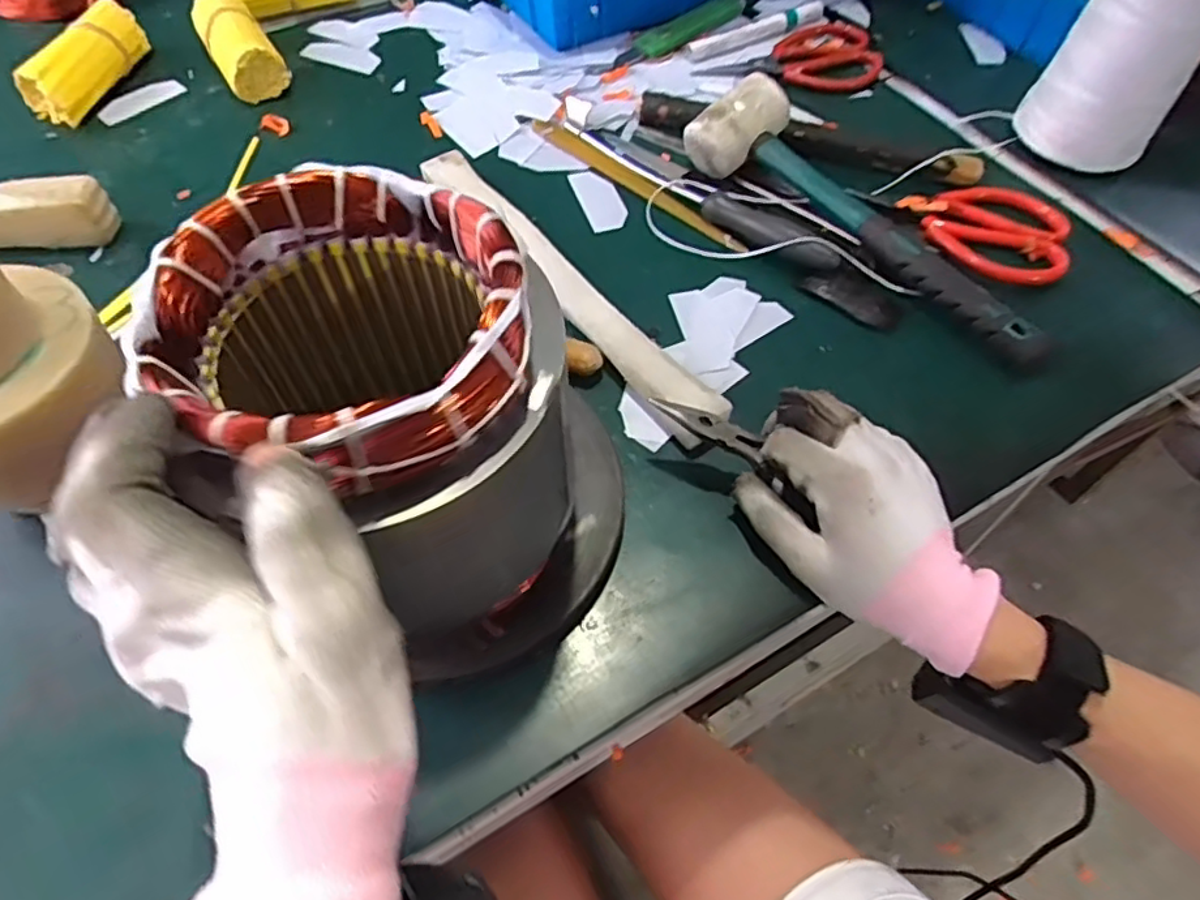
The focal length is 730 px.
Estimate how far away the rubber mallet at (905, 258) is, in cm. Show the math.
Edges: (729, 90), (1022, 367)
Physical span ≈ 27.2 cm
Apparent span = √((1022 − 729)² + (367 − 90)²) = 403 px
Depth = focal length × physical span / apparent span = 730 × 27.2 / 403 = 49.3 cm
